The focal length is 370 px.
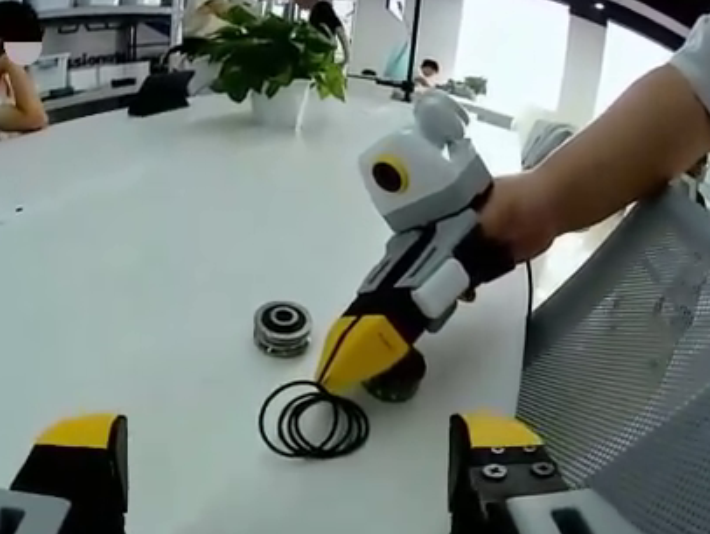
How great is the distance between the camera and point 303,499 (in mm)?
165

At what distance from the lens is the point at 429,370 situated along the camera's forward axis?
0.263 meters

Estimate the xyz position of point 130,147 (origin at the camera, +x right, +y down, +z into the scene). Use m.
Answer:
(-0.436, -0.234, 0.605)

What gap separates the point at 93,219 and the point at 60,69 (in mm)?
2124

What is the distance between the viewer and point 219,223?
0.395 meters

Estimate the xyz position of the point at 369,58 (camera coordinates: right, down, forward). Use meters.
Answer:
(0.296, -3.005, 4.792)

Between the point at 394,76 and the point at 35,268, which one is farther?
the point at 394,76

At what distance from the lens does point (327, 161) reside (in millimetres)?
654

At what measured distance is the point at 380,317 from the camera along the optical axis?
19.4 centimetres

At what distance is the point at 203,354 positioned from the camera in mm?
235

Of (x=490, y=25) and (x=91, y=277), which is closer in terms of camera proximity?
(x=91, y=277)

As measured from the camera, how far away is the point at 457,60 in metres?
4.479

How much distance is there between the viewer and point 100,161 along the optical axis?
524mm

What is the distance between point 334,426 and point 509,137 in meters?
1.505

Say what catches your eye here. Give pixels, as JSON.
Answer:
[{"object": "rings", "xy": [315, 422]}]

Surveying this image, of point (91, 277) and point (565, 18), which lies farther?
point (565, 18)

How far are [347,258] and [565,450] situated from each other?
271 millimetres

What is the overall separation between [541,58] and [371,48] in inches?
96.92
